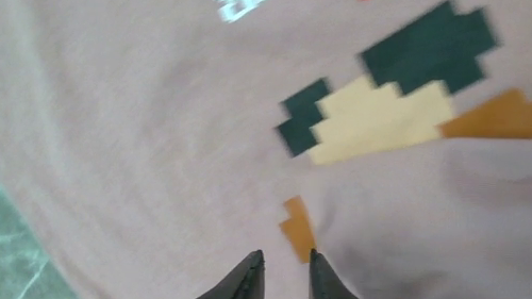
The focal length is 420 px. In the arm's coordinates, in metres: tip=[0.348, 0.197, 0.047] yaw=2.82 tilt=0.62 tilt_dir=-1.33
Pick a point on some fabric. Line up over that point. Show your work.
Fabric: pixel (122, 86)
Where the gripper would land: (314, 228)
Gap right in the picture ≈ -0.091 m
Gap up in the picture ≈ 0.056 m
Picture right, in the arm's axes = (cos(yaw), sin(yaw)) = (cos(2.82), sin(2.82)) = (-0.949, 0.316)
Picture up, in the arm's axes = (-sin(yaw), cos(yaw)) = (-0.316, -0.949)
Move = gap right * picture right + gap up * picture up = -0.091 * (-0.949, 0.316) + 0.056 * (-0.316, -0.949) = (0.069, -0.082) m
New position = tip + move = (0.348, 0.197) + (0.069, -0.082) = (0.417, 0.115) m
Distance to move = sqrt(0.069^2 + (-0.082)^2) = 0.107 m
Already lined up (within 0.02 m)? 0.107 >= 0.02, so no
